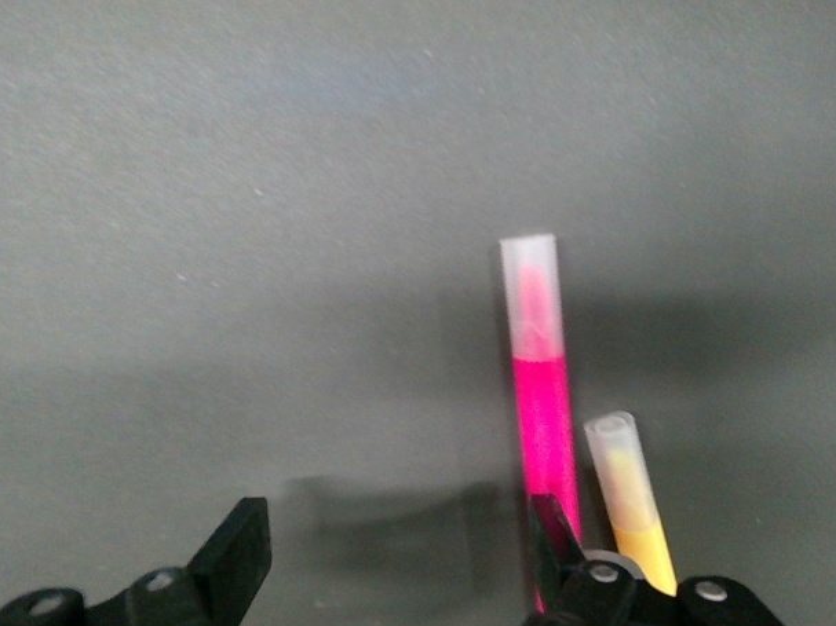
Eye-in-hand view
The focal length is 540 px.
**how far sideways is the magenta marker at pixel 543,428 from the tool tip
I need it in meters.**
0.043m to the right, roughly.

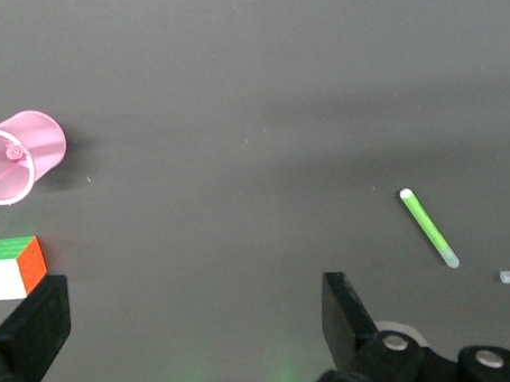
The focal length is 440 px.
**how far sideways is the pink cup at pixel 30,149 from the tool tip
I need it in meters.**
0.205m to the left, roughly.

